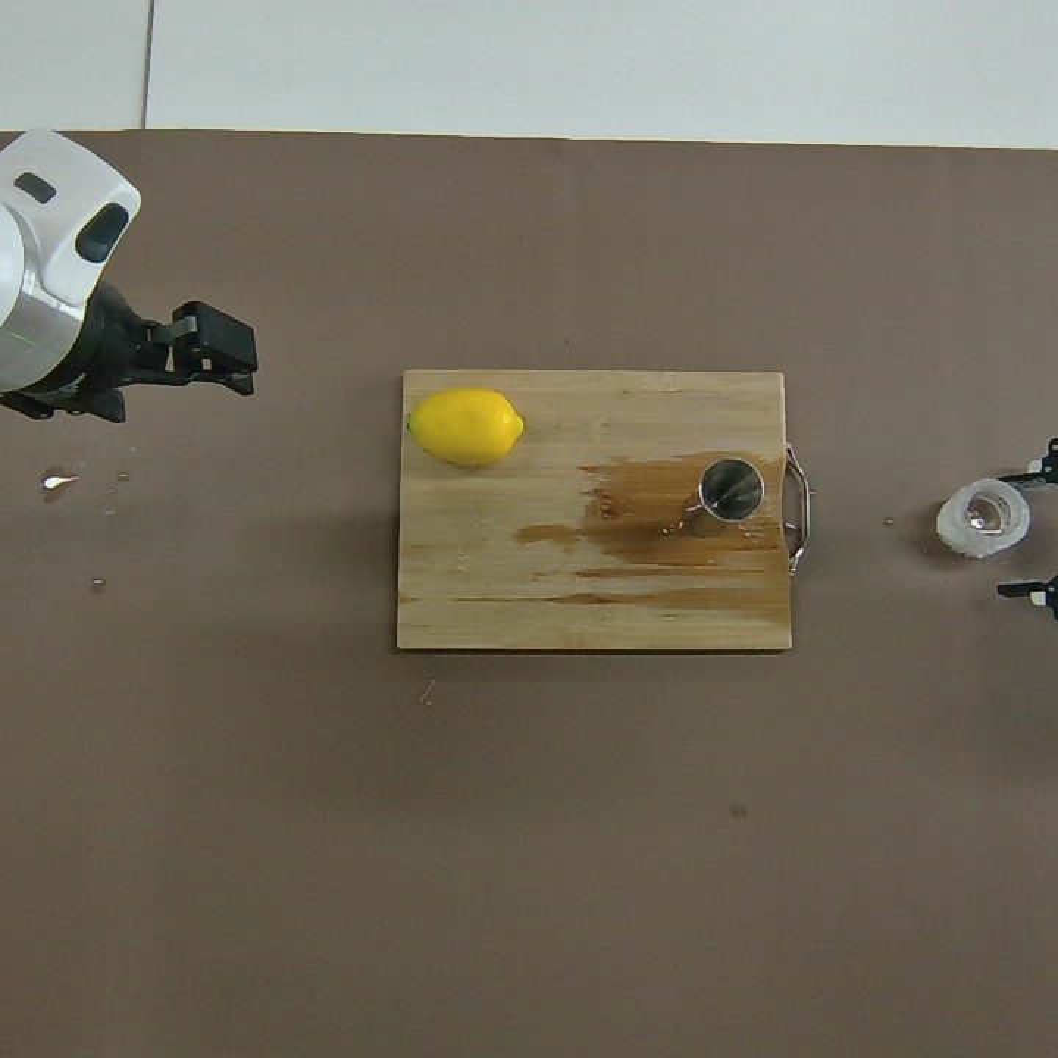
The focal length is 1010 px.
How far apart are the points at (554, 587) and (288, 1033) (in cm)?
42.3
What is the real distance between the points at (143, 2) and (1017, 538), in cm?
93.8
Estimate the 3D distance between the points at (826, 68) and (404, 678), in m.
0.69
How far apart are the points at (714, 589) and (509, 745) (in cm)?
21.9
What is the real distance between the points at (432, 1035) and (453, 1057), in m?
0.02
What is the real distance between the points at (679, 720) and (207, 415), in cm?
49.2
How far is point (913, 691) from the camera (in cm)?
86.3
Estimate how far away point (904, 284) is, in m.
0.92
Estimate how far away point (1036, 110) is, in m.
0.94
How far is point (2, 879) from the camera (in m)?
0.82
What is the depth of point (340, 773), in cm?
85.3
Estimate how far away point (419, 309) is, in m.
0.90
